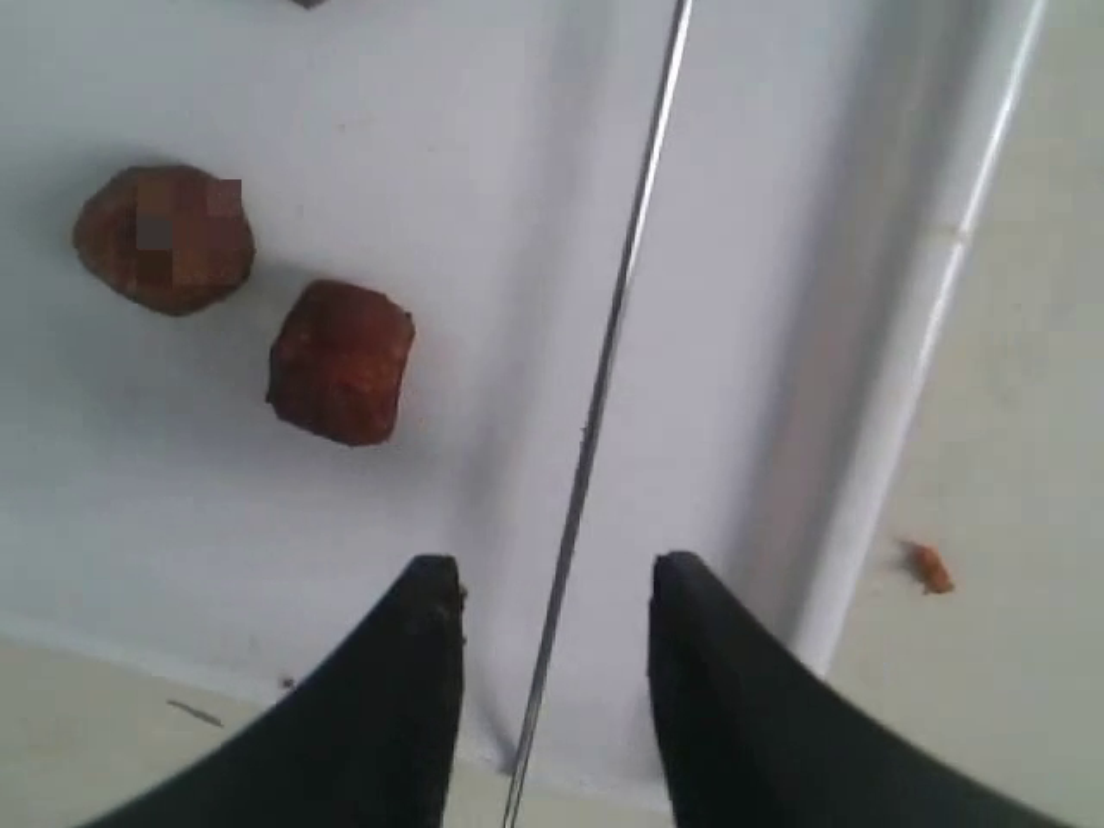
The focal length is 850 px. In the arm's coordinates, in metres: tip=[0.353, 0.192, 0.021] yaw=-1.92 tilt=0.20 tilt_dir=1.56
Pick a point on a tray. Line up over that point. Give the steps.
Tray: at (435, 154)
Where the gripper would land: (593, 491)
Gap right in the image ≈ -0.028 m
Gap up in the image ≈ 0.057 m
Image right, in the arm's axes = (cos(yaw), sin(yaw)) = (cos(-1.92), sin(-1.92)) = (-0.342, -0.940)
Image up, in the arm's axes = (-sin(yaw), cos(yaw)) = (0.940, -0.342)
Move = gap right · image right + gap up · image up = -0.028 · (-0.342, -0.940) + 0.057 · (0.940, -0.342) = (0.063, 0.007) m
Target = tip + move = (0.353, 0.192) + (0.063, 0.007) = (0.416, 0.199) m
Length of the move = √(0.063² + 0.007²) = 0.063 m
Lined up before the move (within 0.02 m)? 0.063 ≥ 0.02, so no
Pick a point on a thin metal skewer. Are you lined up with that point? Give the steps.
Thin metal skewer: at (677, 42)
Where the gripper would land: (593, 491)
Gap right in the image ≈ 0.008 m
Gap up in the image ≈ 0.074 m
Image right, in the arm's axes = (cos(yaw), sin(yaw)) = (cos(-1.92), sin(-1.92)) = (-0.342, -0.940)
Image up, in the arm's axes = (-sin(yaw), cos(yaw)) = (0.940, -0.342)
Move = gap right · image right + gap up · image up = 0.008 · (-0.342, -0.940) + 0.074 · (0.940, -0.342) = (0.067, -0.033) m
Target = tip + move = (0.353, 0.192) + (0.067, -0.033) = (0.420, 0.159) m
Length of the move = √(0.067² + (-0.033)²) = 0.075 m
Lined up (within 0.02 m)? 0.075 ≥ 0.02, so no
